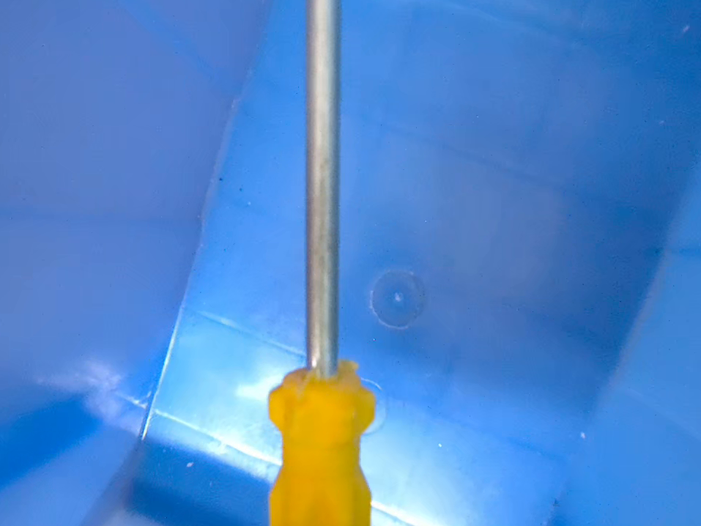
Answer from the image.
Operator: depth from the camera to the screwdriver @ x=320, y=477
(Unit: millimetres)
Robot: 75 millimetres from the camera.
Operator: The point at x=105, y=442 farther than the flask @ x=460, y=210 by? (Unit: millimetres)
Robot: The camera can't see the flask from here.
